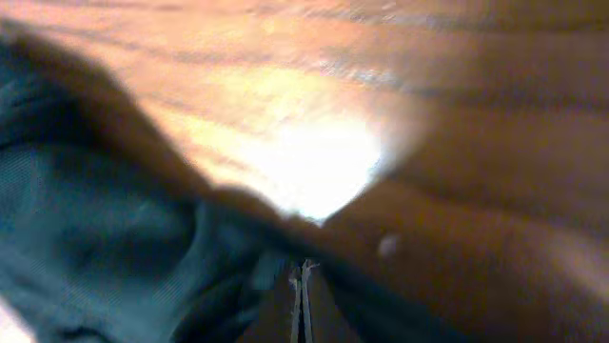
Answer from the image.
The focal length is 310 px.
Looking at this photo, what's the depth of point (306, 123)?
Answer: 9.7 cm
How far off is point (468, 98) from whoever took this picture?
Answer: 7.5 cm
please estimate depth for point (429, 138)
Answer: 8.2 cm
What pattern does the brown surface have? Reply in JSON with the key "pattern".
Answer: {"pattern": "wood grain with dark streaks"}
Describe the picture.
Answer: A blurry close-up shows dark bluish-green fabric lying on a shiny brown wooden surface with a bright glare, and the tips of a gripper at the bottom edge.
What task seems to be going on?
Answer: The gripper seems to be handling a piece of dark cloth, perhaps to move or fold it.
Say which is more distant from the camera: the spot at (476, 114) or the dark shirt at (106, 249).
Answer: the dark shirt
